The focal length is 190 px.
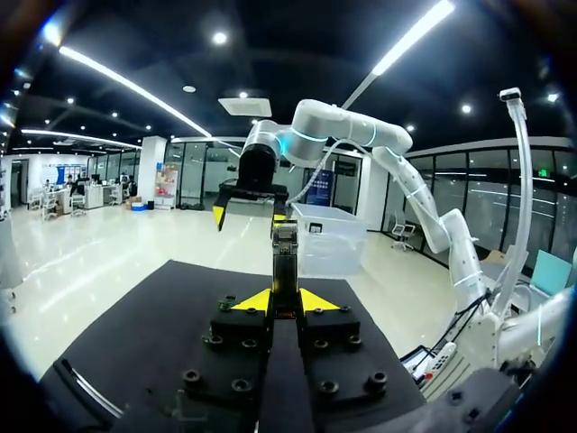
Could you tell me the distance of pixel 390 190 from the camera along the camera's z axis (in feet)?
17.386

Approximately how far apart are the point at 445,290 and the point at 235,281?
305.0 cm

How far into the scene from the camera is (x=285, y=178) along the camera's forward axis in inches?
214.80

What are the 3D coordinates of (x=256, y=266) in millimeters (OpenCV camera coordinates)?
(-458, 636, 2491)

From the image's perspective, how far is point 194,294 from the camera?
0.462 meters

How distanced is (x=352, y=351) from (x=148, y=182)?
6.624 m

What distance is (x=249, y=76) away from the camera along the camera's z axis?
2235 millimetres

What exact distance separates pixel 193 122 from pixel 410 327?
5.694 m

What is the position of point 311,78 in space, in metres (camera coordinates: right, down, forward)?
(0.311, -2.072, 2.227)

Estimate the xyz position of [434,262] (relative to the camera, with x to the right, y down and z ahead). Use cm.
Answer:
(328.8, 97.2, 334.9)

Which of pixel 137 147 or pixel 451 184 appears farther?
pixel 137 147

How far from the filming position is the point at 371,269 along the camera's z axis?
111.40 inches

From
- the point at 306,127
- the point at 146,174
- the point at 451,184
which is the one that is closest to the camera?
the point at 306,127

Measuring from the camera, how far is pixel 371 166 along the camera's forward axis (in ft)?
17.141

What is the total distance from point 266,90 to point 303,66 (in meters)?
0.983

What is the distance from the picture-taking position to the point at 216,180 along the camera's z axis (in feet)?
18.321

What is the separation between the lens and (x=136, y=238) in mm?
2532

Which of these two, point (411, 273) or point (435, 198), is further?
point (435, 198)

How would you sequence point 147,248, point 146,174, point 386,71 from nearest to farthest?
point 386,71 → point 147,248 → point 146,174

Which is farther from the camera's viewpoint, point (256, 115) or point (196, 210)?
point (196, 210)

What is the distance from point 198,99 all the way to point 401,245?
5.998m

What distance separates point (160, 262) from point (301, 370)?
8.200 ft

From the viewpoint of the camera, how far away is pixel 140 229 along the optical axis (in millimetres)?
2990
